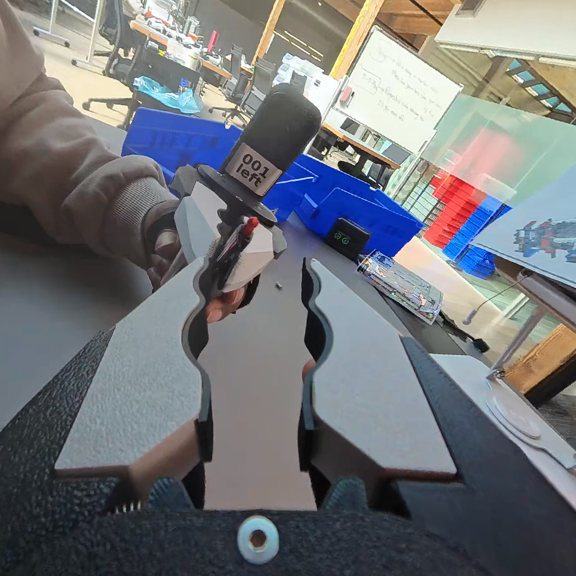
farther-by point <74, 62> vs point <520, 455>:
3.627 m
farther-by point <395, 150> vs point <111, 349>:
3.991 m
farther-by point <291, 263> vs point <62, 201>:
0.249 m
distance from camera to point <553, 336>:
2.370 m
